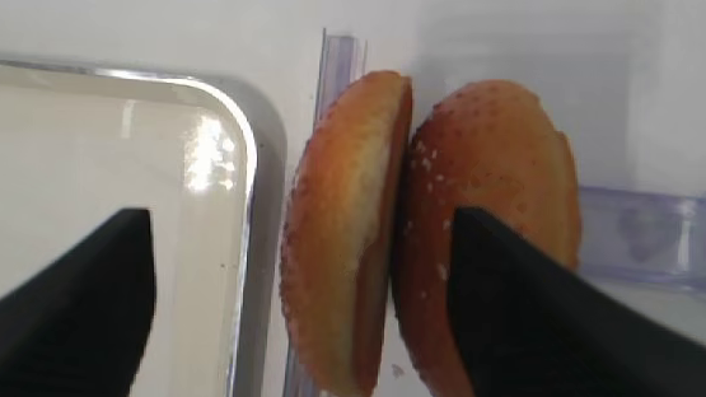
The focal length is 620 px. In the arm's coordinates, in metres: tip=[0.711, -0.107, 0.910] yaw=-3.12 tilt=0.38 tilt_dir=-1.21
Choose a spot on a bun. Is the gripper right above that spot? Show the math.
Bun: pixel (333, 266)
Where the gripper would land: (312, 225)
Gap right in the picture ≈ 0.005 m
Gap up in the picture ≈ -0.008 m
Picture right, in the arm's axes = (cos(yaw), sin(yaw)) = (cos(-3.12), sin(-3.12)) = (-1.000, -0.022)
Picture up, in the arm's axes = (-sin(yaw), cos(yaw)) = (0.022, -1.000)
Move = gap right × picture right + gap up × picture up = 0.005 × (-1.000, -0.022) + (-0.008) × (0.022, -1.000) = (-0.005, 0.008) m
Goal = tip + move = (0.711, -0.107) + (-0.005, 0.008) = (0.706, -0.099) m
Length of the move = √((-0.005)² + 0.008²) = 0.009 m
Lined up (within 0.02 m)? 0.009 < 0.02, so yes
